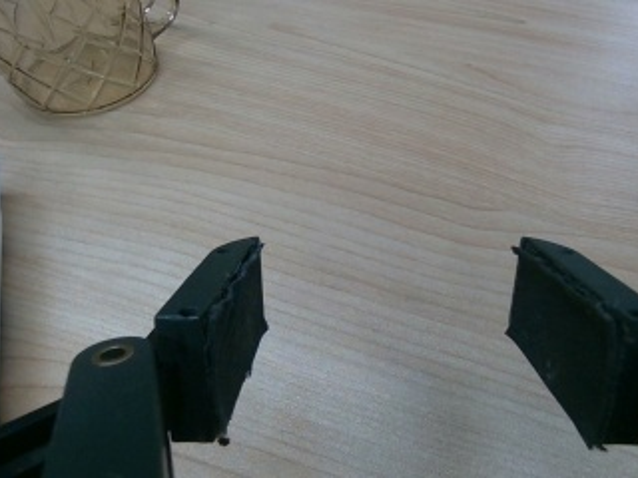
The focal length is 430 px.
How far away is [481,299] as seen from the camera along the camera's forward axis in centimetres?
15.1

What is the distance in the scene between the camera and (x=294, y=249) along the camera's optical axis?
0.17m

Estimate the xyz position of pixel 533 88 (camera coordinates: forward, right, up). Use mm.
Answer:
(217, 112, 78)

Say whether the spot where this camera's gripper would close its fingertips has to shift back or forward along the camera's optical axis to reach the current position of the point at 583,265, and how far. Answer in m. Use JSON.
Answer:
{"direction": "back", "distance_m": 0.032}

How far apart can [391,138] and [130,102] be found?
13.1cm

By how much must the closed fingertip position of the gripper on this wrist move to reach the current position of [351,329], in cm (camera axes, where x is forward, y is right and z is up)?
(3.6, -0.6, -2.5)

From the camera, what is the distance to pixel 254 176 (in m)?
0.19

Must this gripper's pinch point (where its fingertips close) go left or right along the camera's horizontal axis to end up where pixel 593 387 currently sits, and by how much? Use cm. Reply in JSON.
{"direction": "right", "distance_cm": 2.9}

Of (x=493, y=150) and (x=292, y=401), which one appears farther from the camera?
(x=493, y=150)

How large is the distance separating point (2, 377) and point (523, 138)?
0.732ft

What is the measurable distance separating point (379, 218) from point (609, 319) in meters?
0.11

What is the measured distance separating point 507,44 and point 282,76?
0.13 m

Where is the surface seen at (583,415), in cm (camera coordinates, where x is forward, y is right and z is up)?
(7.3, 4.7, -3.1)

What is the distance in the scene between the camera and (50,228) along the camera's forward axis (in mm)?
179

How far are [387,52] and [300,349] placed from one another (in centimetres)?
17.5

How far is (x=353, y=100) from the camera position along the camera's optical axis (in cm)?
21.7

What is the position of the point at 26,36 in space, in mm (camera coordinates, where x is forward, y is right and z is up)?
(189, -122, 85)

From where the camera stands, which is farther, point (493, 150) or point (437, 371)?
point (493, 150)

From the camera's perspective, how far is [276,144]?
201mm

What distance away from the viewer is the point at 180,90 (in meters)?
0.23

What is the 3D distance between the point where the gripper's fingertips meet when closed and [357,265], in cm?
5.1

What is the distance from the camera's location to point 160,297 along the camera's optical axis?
159mm

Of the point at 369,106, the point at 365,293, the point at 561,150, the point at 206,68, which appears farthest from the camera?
the point at 206,68

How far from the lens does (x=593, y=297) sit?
7.0 cm

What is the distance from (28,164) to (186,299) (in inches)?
6.74

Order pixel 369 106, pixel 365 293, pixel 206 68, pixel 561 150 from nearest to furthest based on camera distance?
pixel 365 293 → pixel 561 150 → pixel 369 106 → pixel 206 68

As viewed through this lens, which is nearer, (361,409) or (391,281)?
(361,409)
